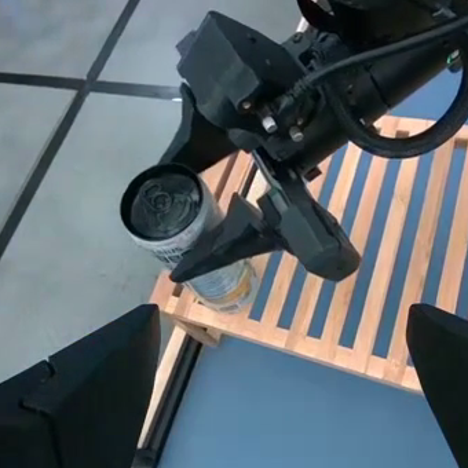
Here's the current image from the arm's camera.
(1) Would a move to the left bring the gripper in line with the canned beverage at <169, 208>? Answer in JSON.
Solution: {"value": true}
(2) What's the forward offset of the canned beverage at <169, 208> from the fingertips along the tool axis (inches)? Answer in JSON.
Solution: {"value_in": 7.3}
